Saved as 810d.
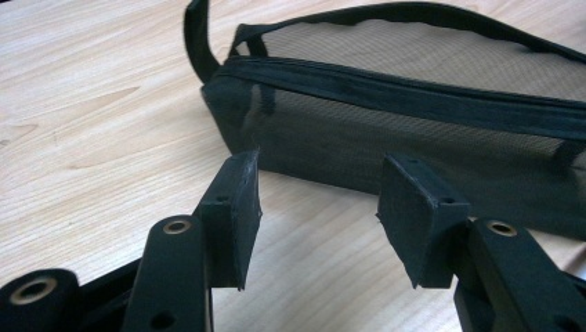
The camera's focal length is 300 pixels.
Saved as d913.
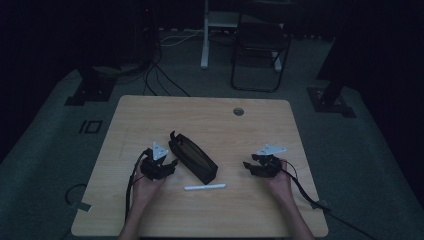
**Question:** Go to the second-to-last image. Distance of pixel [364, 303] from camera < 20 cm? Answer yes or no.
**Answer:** yes

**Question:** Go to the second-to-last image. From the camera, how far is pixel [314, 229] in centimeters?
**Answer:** Pixel [314, 229] sits 16.2 cm from the camera.

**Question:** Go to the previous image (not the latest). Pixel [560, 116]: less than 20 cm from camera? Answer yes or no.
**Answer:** yes

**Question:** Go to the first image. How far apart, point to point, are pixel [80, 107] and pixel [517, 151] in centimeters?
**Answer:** Pixel [80, 107] and pixel [517, 151] sit about 27.0 cm from each other.

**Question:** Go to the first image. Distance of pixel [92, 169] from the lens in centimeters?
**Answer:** From where the picture was taken, pixel [92, 169] is about 18.9 cm away.

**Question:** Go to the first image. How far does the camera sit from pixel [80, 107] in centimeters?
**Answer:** In camera coordinates, pixel [80, 107] has a depth of 21.9 cm.

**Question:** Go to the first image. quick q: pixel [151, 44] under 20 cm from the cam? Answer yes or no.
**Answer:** no

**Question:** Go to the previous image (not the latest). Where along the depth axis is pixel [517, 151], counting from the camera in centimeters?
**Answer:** Judging by eye, pixel [517, 151] is 12.6 cm from the camera.

